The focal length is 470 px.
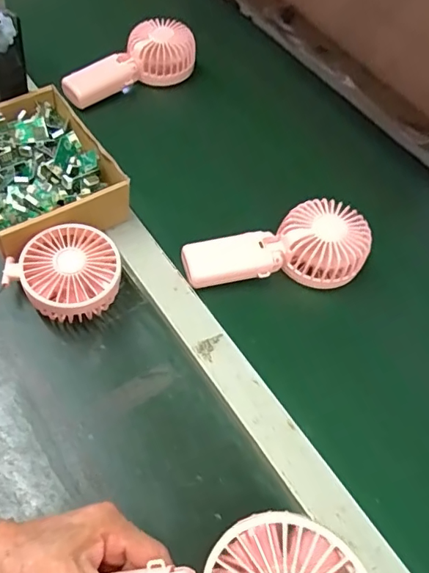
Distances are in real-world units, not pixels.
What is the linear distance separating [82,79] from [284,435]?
47.7 cm

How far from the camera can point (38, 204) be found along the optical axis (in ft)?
1.379

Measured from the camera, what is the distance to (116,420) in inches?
14.91

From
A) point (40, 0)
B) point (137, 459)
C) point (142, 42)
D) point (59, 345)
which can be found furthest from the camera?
point (40, 0)

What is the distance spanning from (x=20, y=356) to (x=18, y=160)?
19.9cm

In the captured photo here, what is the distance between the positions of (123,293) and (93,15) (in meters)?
0.609

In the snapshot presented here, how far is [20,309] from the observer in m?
0.422

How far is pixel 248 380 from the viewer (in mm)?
416

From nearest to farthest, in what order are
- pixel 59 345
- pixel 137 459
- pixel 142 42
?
1. pixel 137 459
2. pixel 59 345
3. pixel 142 42

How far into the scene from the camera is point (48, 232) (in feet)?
1.385

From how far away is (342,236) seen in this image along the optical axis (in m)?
0.483

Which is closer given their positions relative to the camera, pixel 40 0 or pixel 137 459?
pixel 137 459

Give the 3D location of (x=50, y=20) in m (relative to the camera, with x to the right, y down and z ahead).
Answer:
(-0.281, -0.438, 0.805)

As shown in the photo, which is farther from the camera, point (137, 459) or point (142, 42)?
point (142, 42)

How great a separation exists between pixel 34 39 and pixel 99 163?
0.541m

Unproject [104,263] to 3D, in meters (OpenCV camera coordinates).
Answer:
(-0.101, -0.019, 0.413)

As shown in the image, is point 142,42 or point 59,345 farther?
point 142,42

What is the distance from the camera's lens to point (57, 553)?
246 millimetres

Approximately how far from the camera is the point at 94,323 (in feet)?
1.376

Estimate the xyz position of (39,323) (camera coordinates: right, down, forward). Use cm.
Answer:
(-16.3, 3.6, 41.3)

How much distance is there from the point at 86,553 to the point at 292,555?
119mm

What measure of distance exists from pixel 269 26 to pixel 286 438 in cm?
60.6

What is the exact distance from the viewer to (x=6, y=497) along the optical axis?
32.6 cm
